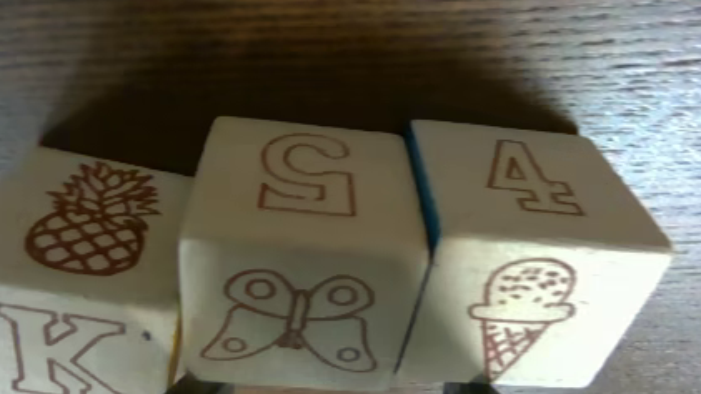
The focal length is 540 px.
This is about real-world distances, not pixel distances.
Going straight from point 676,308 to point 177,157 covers 111 millimeters.
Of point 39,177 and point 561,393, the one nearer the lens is point 39,177.
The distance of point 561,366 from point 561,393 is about 66 millimeters.
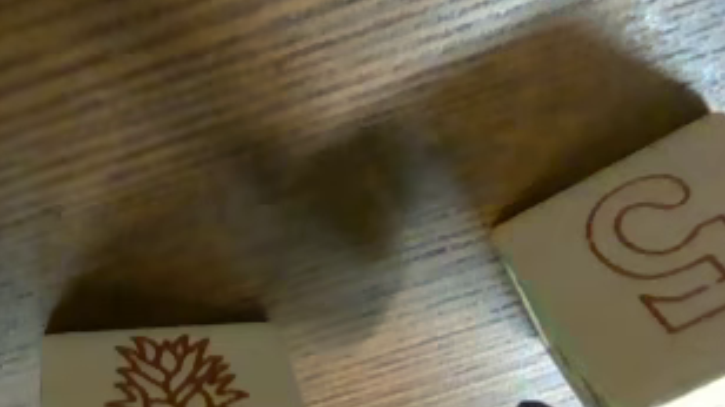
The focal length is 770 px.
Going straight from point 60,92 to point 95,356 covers 33 millimeters.
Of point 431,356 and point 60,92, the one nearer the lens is point 60,92.
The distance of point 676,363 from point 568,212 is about 22 millimeters.
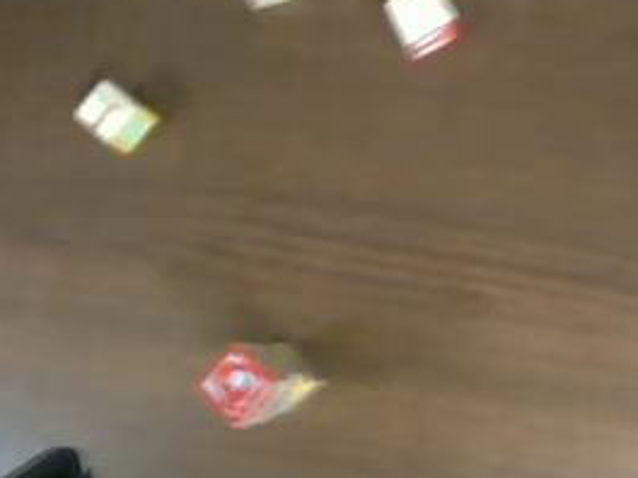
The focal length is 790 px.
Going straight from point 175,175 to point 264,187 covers 61 millimeters.
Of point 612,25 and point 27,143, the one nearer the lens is point 612,25.
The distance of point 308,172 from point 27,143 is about 197 millimeters.
